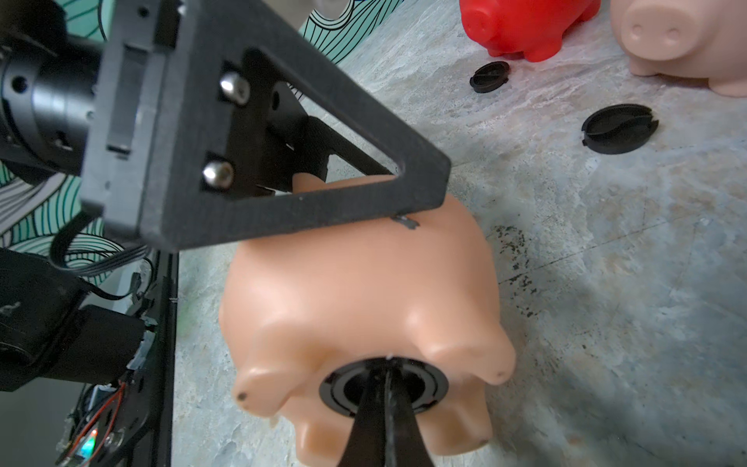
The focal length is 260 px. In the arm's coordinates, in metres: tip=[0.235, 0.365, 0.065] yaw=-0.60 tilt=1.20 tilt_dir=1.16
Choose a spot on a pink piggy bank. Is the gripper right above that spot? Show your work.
Pink piggy bank: pixel (681, 37)
Going straight down, the gripper lands at: (381, 380)
Gap right in the image ≈ 0.158 m
Gap up in the image ≈ 0.127 m
Image right, in the arm's axes = (cos(yaw), sin(yaw)) = (cos(-0.60), sin(-0.60)) = (0.825, -0.565)
Image up, in the arm's axes = (-sin(yaw), cos(yaw)) = (0.565, 0.825)
Move = gap right × image right + gap up × image up = 0.158 × (0.825, -0.565) + 0.127 × (0.565, 0.825) = (0.202, 0.016) m
New position = tip + move = (0.235, 0.365) + (0.202, 0.016) = (0.437, 0.381) m
Distance to move = √(0.202² + 0.016²) = 0.203 m
Lined up (within 0.02 m)? 0.203 ≥ 0.02, so no
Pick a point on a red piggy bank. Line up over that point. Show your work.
Red piggy bank: pixel (512, 26)
Going straight down, the gripper lands at: (381, 380)
Gap right in the image ≈ 0.109 m
Gap up in the image ≈ 0.226 m
Image right, in the arm's axes = (cos(yaw), sin(yaw)) = (cos(-0.60), sin(-0.60)) = (0.825, -0.565)
Image up, in the arm's axes = (-sin(yaw), cos(yaw)) = (0.565, 0.825)
Move = gap right × image right + gap up × image up = 0.109 × (0.825, -0.565) + 0.226 × (0.565, 0.825) = (0.218, 0.125) m
New position = tip + move = (0.235, 0.365) + (0.218, 0.125) = (0.453, 0.490) m
Distance to move = √(0.218² + 0.125²) = 0.251 m
Lined up to begin with (within 0.02 m)? 0.251 ≥ 0.02, so no
